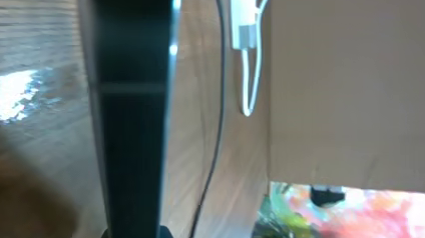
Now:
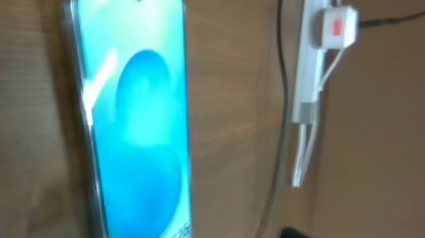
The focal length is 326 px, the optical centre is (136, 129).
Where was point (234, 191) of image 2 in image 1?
[176, 118]
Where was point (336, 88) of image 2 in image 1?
[276, 16]
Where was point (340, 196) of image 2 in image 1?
[292, 122]
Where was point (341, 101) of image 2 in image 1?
[282, 29]
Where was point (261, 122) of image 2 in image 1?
[197, 45]
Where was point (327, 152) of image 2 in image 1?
[275, 82]
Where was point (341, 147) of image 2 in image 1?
[287, 74]
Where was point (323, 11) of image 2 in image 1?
out of view
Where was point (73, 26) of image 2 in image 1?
out of view
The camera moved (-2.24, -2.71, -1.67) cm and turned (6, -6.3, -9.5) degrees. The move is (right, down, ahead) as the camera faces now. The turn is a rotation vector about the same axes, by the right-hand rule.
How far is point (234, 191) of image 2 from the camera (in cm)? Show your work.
Same point in image 1: (176, 118)
Lens distortion: small
Corrected for the turn = (176, 118) rotated by (-6, 6.3, 9.5) degrees = (212, 162)
Disparity in y = 162 − 191 = -29 px
Pixels from centre = 162 − 129 = 33 px
Depth = (focal length × move down − pixels from centre × move ahead) / disparity = (326 × (-2.71) − 33 × (-1.67)) / (-29) = (-883.46 − (-55.11)) / (-29) = -828.35 / (-29) = 28.6 cm
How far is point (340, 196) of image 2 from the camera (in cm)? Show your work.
Same point in image 1: (292, 122)
Lens distortion: small
Corrected for the turn = (292, 122) rotated by (-6, 6.3, 9.5) degrees = (336, 188)
Disparity in y = 188 − 196 = -8 px, too small to triangulate
Depth ≈ 80.7 cm
